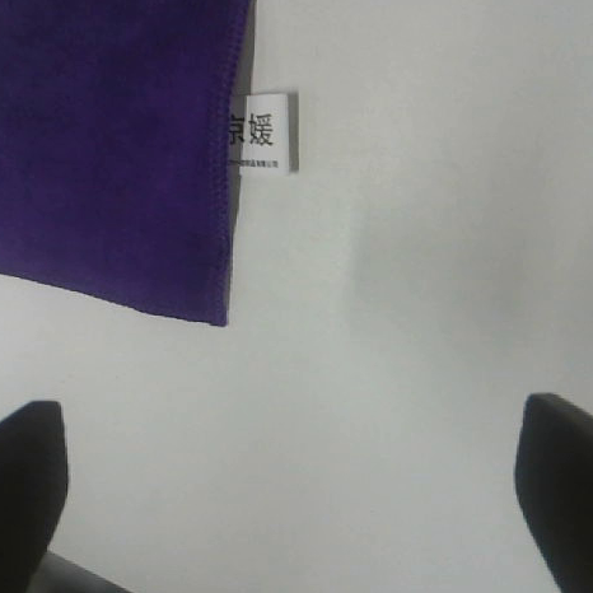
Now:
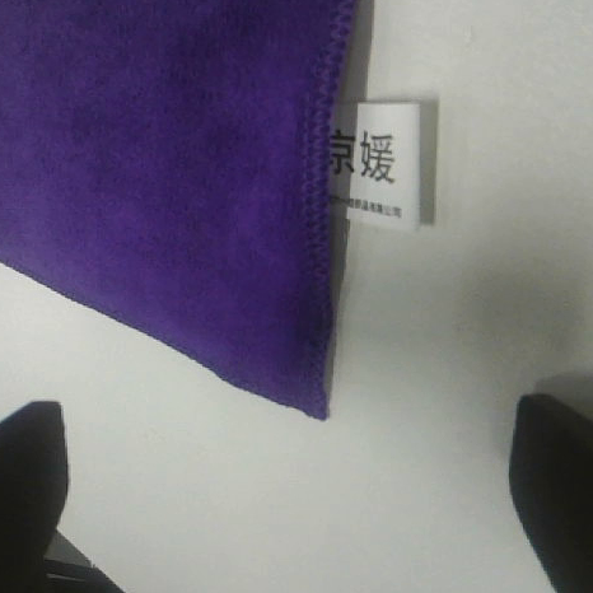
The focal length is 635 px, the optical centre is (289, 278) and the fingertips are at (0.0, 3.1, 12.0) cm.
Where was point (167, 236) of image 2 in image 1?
[92, 203]
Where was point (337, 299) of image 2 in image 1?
[234, 234]
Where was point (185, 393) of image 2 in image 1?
[107, 336]
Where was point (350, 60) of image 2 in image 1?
[241, 67]
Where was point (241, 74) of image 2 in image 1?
[160, 77]
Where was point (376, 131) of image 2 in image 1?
[259, 113]
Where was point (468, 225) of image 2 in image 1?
[320, 171]
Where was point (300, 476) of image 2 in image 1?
[205, 379]
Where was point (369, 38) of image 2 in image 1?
[252, 55]
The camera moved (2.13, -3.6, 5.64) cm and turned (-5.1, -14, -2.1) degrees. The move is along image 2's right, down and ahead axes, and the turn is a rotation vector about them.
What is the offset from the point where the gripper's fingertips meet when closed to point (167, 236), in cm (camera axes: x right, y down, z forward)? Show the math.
In image 1: (92, 203)
Lens distortion: small
Corrected for the turn = (92, 203) rotated by (5.1, 14, 2.1) degrees = (255, 145)
Parallax in y = 145 − 236 = -91 px
Pixels from centre = 145 − 278 = -133 px
Depth = (focal length × move down − pixels from centre × move ahead) ÷ parallax = (635 × (-3.6) − (-133) × 5.64) ÷ (-91) = (-2286 − (-750.12)) ÷ (-91) = -1535.88 ÷ (-91) = 16.9 cm
Right of the camera = (x − centre x) × depth ÷ focal length = (167 − 289) × 16.9 ÷ 635 = -3.2 cm
Down from the camera = (y − centre y) × depth ÷ focal length = (236 − 278) × 16.9 ÷ 635 = -1.1 cm
From the fingertips = (right, down, depth) − fingertips = (-3.2, -1.1, 16.9) − (0.0, 3.1, 12.0) = (-3.2, -4.2, 4.9) cm
Between the fingers? no
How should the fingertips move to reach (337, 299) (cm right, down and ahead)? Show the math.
In image 1: (234, 234)
Lens distortion: small
Corrected for the turn = (234, 234) rotated by (5.1, 14, 2.1) degrees = (393, 177)
Parallax in y = 177 − 299 = -122 px
Pixels from centre = 177 − 278 = -101 px
Depth = (focal length × move down − pixels from centre × move ahead) ÷ parallax = (635 × (-3.6) − (-101) × 5.64) ÷ (-122) = (-2286 − (-569.64)) ÷ (-122) = -1716.36 ÷ (-122) = 14.1 cm
Right of the camera = (x − centre x) × depth ÷ focal length = (337 − 289) × 14.1 ÷ 635 = 1.1 cm
Down from the camera = (y − centre y) × depth ÷ focal length = (299 − 278) × 14.1 ÷ 635 = 0.5 cm
From the fingertips = (right, down, depth) − fingertips = (1.1, 0.5, 14.1) − (0.0, 3.1, 12.0) = (1.1, -2.6, 2.1) cm
Between the fingers? no
